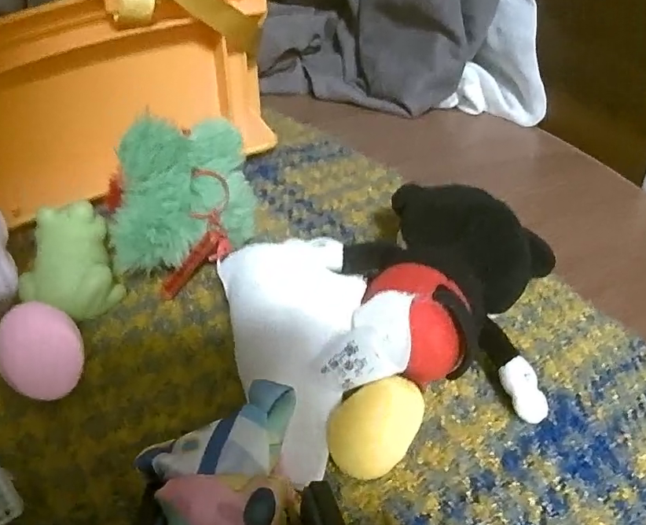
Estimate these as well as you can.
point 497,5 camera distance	17.6 in
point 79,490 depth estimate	5.4 in
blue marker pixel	No blue marker visible
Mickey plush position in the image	448,275
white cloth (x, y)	291,306
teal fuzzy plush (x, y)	181,196
